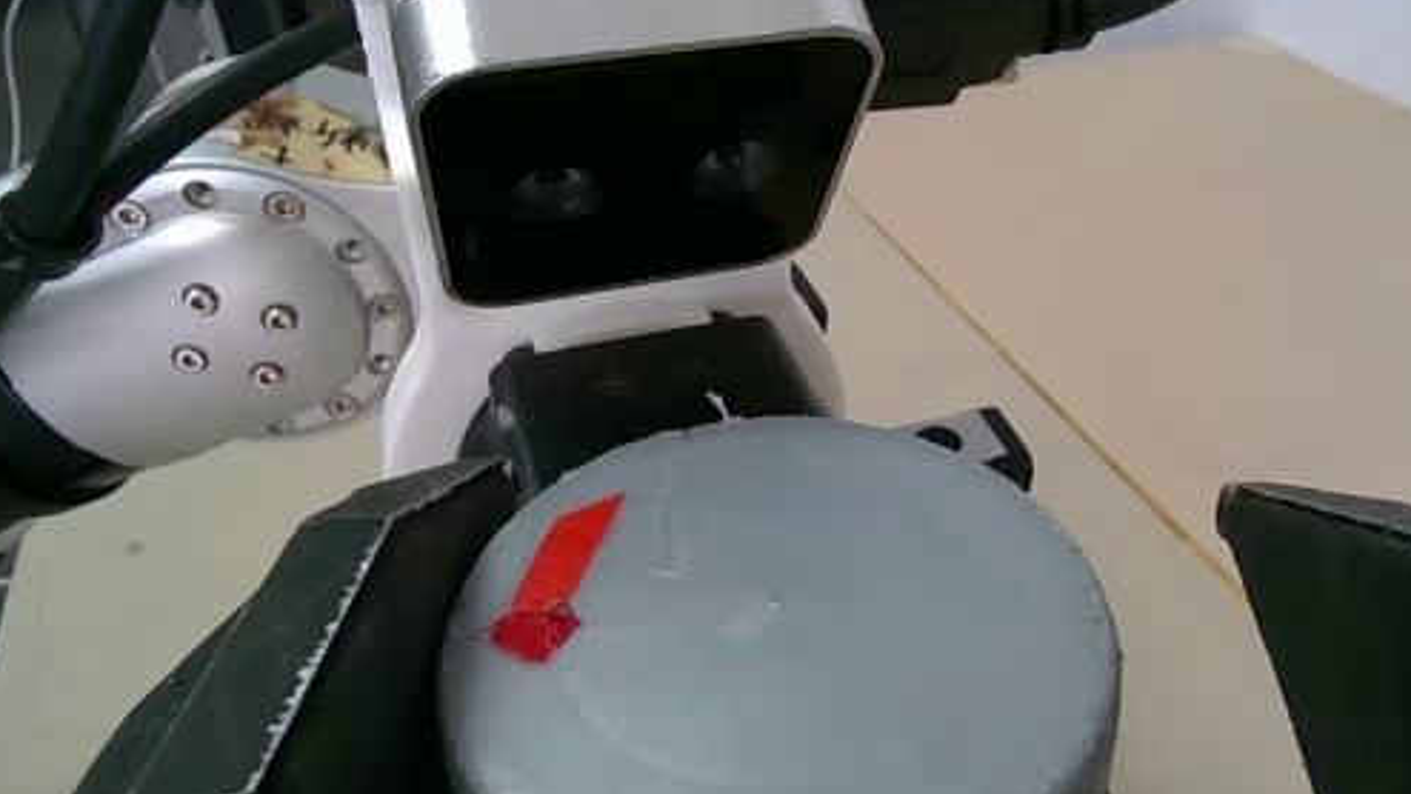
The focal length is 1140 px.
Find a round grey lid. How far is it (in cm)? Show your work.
Location: (812, 724)
Opposite edges: (449, 642), (1109, 747)
Size in pixels = √((1109 - 449)² + (747 - 642)²) = 668 px
True size ≈ 4.5 cm
Depth = focal length × true size / size in pixels = 1140 × 4.5 / 668 = 7.7 cm
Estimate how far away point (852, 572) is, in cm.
8.5
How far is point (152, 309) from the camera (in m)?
0.184
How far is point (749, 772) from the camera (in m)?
0.071
